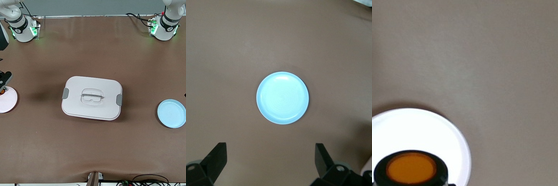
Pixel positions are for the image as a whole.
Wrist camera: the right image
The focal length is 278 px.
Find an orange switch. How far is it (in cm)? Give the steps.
Position in the image: (410, 171)
Edges: (386, 168), (435, 168)
Size in pixels = 435 − 386 = 49 px
Physical size ≈ 2.4 cm
Depth = focal length × physical size ÷ size in pixels = 278 × 2.4 ÷ 49 = 13.6 cm
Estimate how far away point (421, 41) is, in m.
0.369
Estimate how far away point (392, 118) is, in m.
0.381
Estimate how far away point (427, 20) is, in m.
0.364
